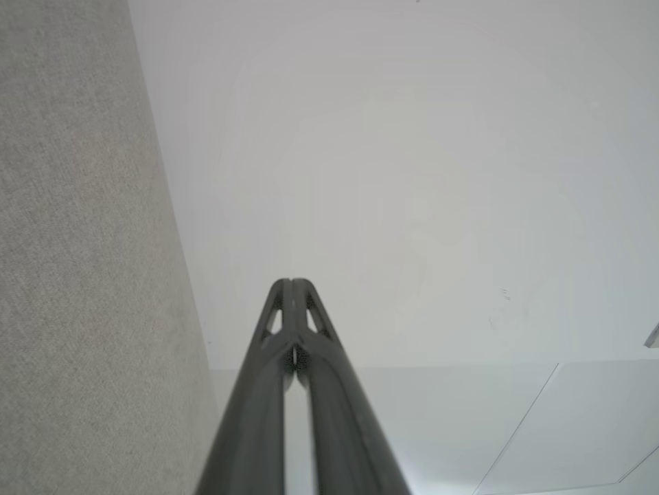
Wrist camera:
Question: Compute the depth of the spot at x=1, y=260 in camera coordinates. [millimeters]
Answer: about 137 millimeters

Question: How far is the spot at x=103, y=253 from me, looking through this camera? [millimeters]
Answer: about 204 millimeters

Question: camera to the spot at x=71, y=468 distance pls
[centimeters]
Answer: about 17 centimeters

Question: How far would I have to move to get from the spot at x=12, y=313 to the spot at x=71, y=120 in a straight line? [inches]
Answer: about 5 inches

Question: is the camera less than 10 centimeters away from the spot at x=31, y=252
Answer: no

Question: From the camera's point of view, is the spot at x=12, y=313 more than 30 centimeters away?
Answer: no

